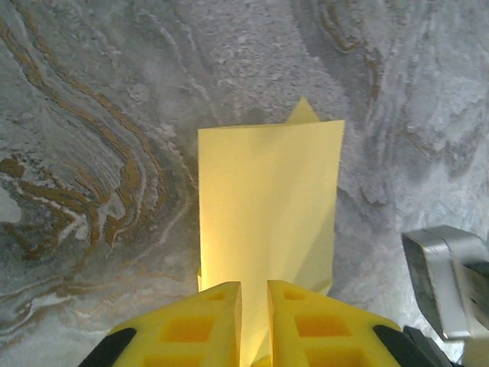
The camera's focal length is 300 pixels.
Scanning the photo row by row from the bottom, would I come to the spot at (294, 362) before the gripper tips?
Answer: Yes.
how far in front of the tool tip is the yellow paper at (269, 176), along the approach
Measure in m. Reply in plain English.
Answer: About 0.054 m.
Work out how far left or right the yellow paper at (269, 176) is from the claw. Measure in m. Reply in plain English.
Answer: I'd say 0.007 m right.
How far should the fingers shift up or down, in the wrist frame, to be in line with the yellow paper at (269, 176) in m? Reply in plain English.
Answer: Just 0.017 m up.
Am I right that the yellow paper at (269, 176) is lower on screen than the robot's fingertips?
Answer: No.
